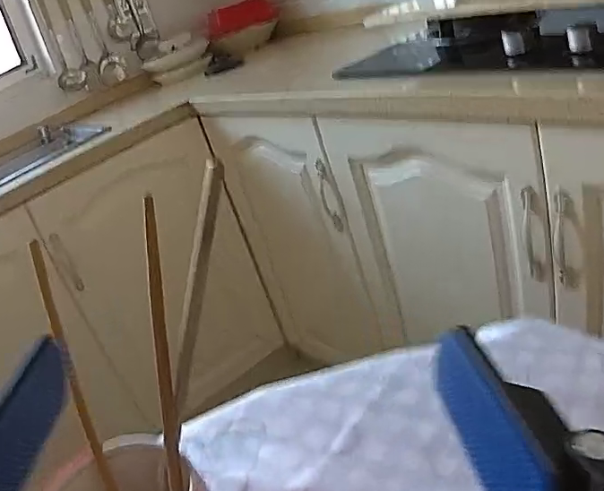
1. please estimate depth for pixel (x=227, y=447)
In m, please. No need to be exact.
0.37
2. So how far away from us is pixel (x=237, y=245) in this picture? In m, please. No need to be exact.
1.34
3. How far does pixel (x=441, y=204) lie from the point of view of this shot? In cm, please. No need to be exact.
78
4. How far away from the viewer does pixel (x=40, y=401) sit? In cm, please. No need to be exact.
11
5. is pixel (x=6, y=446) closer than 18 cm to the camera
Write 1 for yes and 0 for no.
1
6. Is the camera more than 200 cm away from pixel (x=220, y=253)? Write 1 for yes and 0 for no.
0
